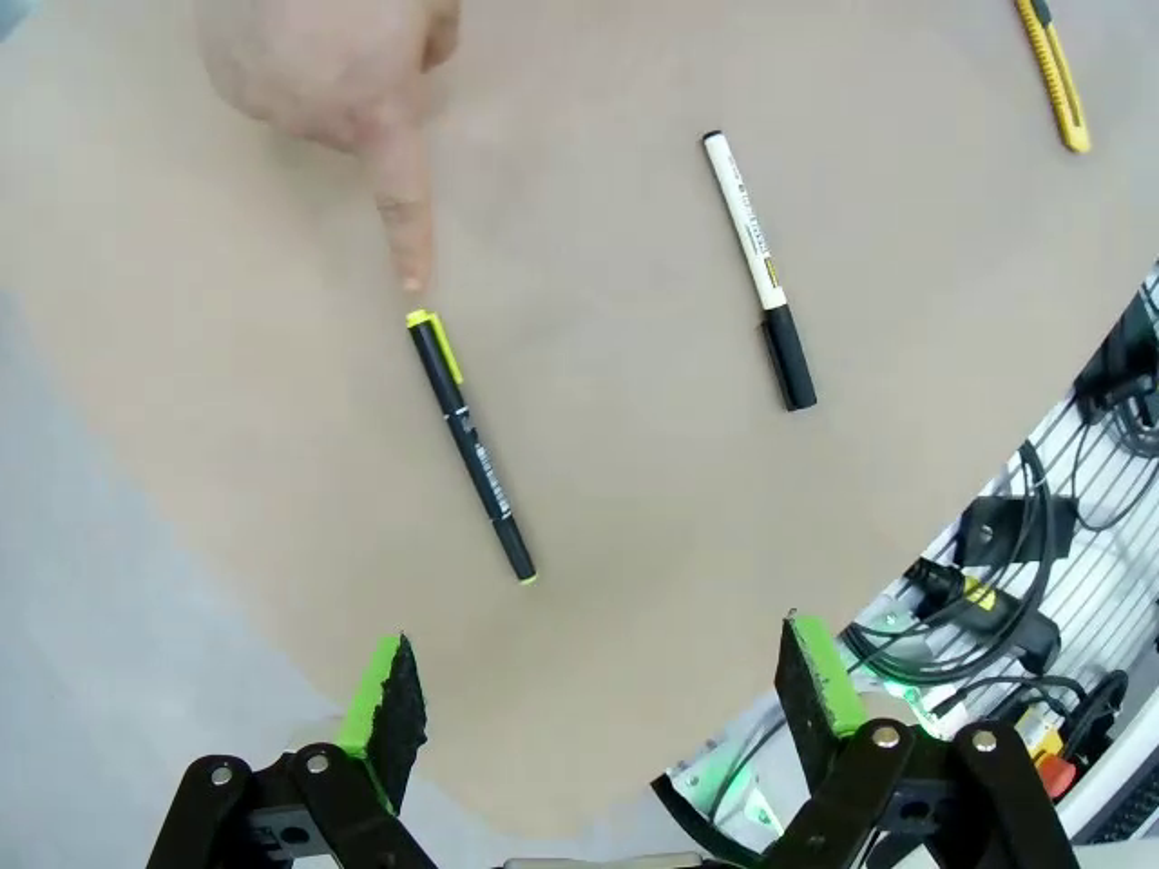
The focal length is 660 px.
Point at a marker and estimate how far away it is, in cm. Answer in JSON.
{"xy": [757, 270], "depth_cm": 29.0}
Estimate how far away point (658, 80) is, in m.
0.279
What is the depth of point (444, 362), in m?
0.281
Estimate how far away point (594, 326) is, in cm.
29.4
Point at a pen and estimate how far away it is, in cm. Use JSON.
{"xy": [469, 446], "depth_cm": 28.6}
